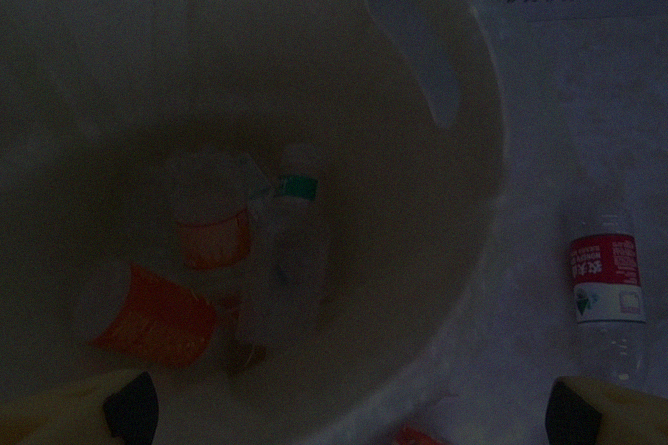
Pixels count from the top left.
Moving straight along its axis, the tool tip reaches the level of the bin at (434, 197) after 14 centimetres.
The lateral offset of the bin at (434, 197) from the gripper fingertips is 4 centimetres to the right.
